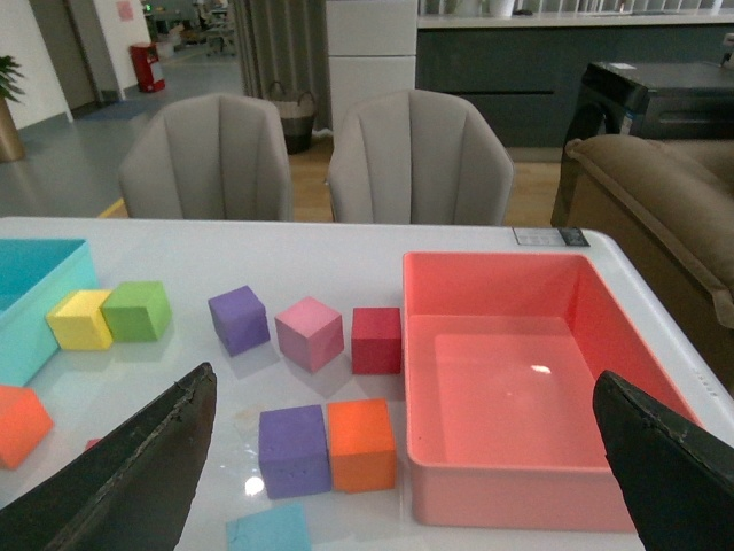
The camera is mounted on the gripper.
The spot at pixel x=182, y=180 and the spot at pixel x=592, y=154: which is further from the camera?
The spot at pixel x=592, y=154.

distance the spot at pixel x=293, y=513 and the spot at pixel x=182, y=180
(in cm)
106.2cm.

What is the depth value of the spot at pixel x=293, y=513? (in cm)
36.6cm.

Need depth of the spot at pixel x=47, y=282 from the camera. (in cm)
58.1cm.

